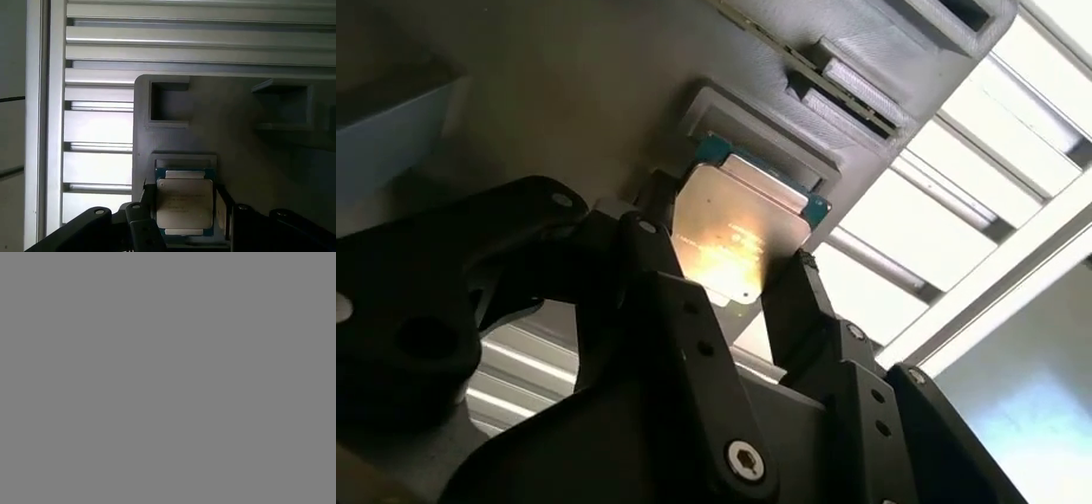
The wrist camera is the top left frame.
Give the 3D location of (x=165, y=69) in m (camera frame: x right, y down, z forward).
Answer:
(-0.003, -0.056, 0.197)

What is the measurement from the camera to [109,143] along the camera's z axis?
0.20m

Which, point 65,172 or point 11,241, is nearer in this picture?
point 65,172

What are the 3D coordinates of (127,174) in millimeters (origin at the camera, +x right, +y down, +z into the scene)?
(-39, 44, 199)

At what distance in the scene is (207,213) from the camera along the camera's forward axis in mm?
155

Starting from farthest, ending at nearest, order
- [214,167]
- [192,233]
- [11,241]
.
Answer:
[11,241], [214,167], [192,233]

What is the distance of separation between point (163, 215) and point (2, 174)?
0.43 m

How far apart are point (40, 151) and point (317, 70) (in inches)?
10.91

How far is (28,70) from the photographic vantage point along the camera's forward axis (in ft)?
0.64

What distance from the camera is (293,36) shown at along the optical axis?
0.640 feet

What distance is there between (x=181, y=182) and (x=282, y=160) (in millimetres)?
102

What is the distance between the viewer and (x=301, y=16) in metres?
0.19

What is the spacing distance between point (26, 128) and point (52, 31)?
0.10 meters

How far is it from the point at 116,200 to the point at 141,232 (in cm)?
12.2

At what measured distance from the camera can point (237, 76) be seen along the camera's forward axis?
19.0 cm

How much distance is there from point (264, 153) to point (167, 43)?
13.7cm

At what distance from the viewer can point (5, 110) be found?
3.485ft

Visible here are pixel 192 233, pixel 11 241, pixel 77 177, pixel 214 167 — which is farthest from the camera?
pixel 11 241

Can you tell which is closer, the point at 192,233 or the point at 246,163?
the point at 192,233

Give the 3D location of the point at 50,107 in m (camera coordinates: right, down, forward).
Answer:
(-0.113, -0.021, 0.197)

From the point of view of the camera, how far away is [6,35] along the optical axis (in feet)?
3.50

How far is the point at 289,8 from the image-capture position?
0.638ft

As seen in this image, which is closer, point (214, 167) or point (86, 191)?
point (214, 167)
